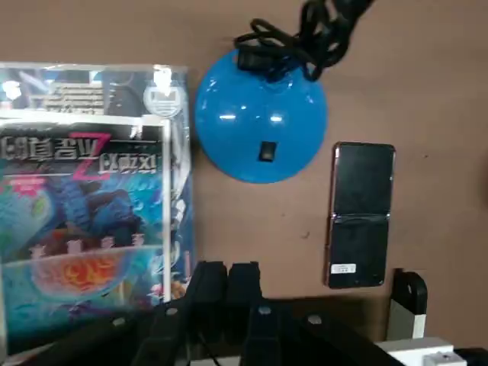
max dimension of the black phone at pixel 361,186: 0.167 m
nearest pick (the small black switch at pixel 267,154, the black phone at pixel 361,186): the small black switch
